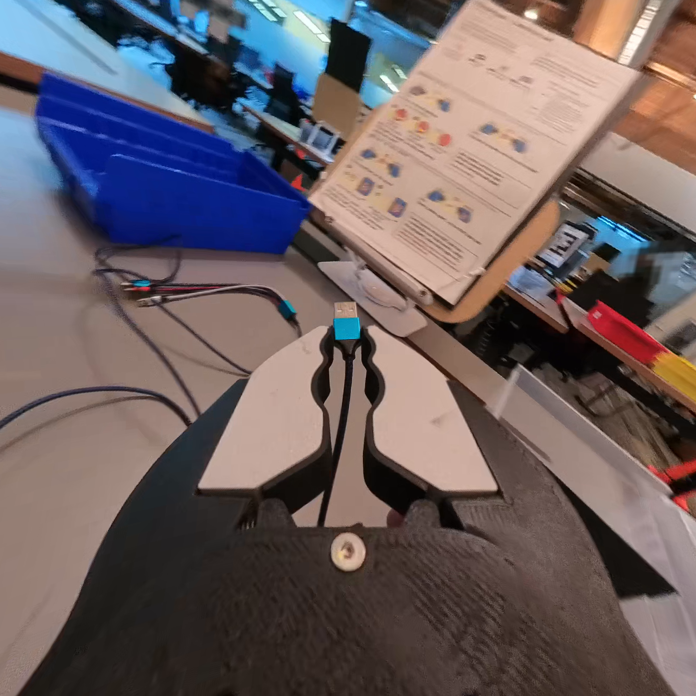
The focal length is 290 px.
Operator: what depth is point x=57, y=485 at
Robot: About 171 millimeters.
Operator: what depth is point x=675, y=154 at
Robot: About 4757 millimeters.
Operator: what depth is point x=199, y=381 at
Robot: About 265 millimeters.
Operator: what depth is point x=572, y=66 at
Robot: About 440 millimeters.
